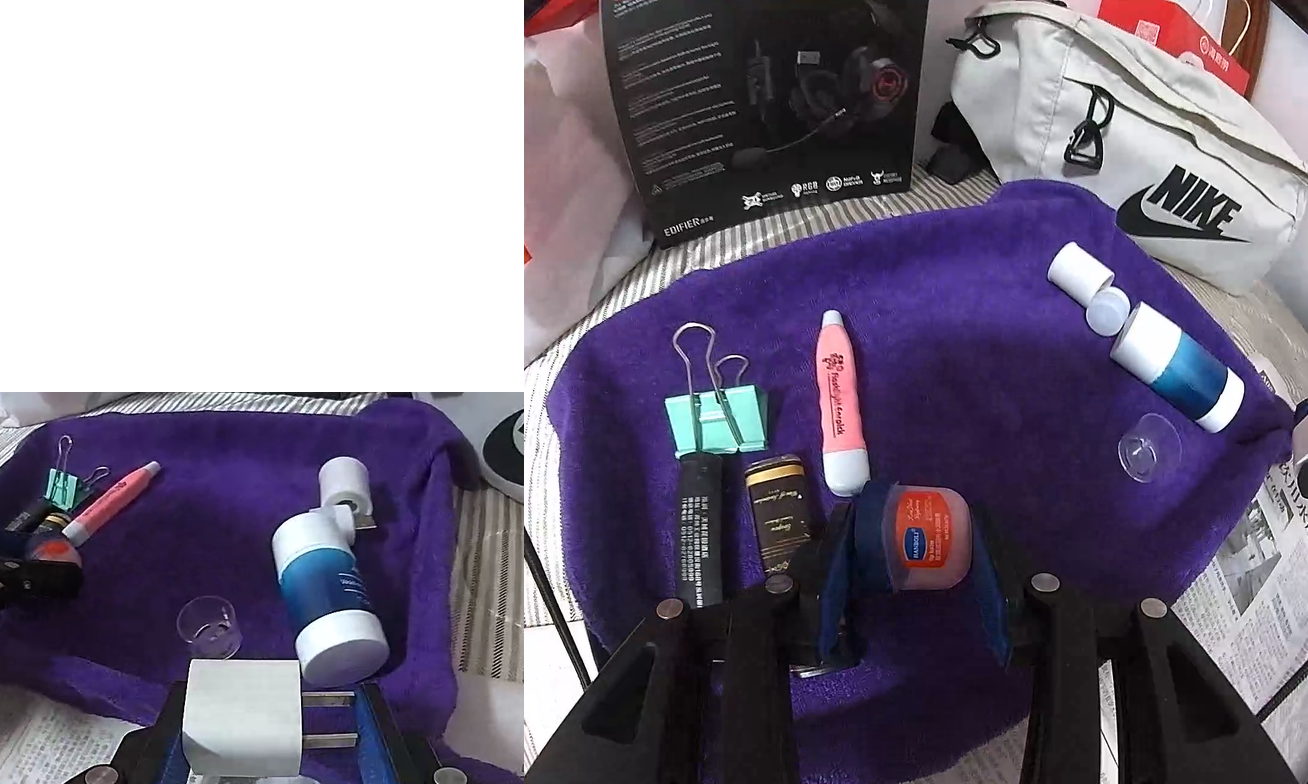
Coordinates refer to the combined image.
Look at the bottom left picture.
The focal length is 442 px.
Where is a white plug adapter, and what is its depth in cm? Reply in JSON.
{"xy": [243, 718], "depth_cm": 10.1}
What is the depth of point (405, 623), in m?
0.202
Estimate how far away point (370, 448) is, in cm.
26.7
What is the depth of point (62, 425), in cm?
33.8
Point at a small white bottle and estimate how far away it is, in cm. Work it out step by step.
Location: (342, 482)
Edges: (320, 486), (369, 486)
Span in the image = 369 - 320 = 49 px
Actual span ≈ 2.7 cm
Depth = focal length · actual span / span in the image = 442 · 2.7 / 49 = 24.4 cm
